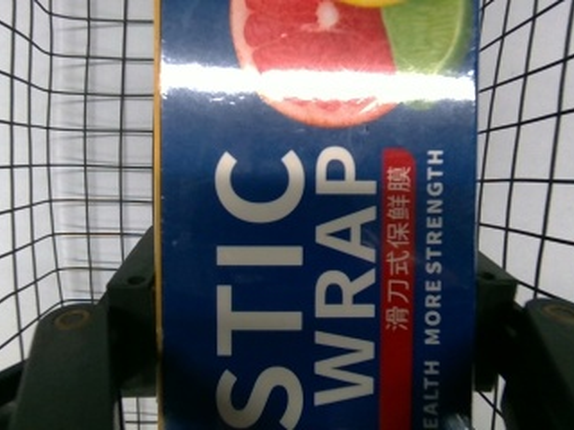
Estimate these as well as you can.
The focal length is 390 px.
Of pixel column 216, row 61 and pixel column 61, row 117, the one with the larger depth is pixel column 61, row 117.
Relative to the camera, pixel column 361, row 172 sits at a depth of 52 millimetres.
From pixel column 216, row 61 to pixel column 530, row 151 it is 137 millimetres.
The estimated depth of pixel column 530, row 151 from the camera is 148 millimetres.
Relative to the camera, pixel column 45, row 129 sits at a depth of 146 millimetres.
